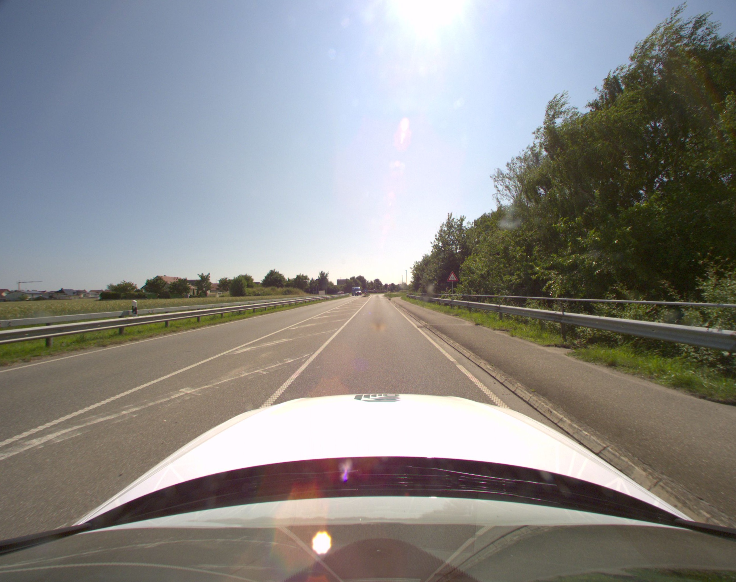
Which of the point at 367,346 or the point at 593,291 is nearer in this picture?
the point at 367,346

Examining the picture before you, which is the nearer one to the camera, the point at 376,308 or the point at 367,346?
the point at 367,346

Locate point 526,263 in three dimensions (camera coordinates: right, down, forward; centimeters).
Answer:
(745, -123, 1338)

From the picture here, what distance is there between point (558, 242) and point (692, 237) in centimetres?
1061

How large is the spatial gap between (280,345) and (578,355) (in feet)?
24.1

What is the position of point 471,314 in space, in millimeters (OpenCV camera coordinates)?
(5041, 1270, 14104)

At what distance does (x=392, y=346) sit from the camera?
7545mm

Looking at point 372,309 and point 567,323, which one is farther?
point 372,309

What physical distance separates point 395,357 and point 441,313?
11983 millimetres

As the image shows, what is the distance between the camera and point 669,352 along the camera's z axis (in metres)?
5.41

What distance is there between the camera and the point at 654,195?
23.6ft

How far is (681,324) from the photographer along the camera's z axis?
4688 mm

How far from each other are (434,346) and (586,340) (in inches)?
154

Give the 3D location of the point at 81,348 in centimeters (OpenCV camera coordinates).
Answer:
(-770, 154, 728)

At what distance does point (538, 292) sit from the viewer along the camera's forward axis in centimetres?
1394

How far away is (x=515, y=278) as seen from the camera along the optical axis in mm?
13639

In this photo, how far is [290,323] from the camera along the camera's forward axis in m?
13.4

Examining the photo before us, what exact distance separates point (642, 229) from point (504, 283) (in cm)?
711

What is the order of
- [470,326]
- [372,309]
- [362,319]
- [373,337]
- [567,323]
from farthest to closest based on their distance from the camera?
[372,309] → [362,319] → [470,326] → [373,337] → [567,323]

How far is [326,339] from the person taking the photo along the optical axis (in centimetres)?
884

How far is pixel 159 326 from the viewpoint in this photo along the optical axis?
11.5 meters

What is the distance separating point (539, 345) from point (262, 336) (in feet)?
28.0

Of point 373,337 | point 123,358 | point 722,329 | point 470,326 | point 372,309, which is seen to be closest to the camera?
point 722,329
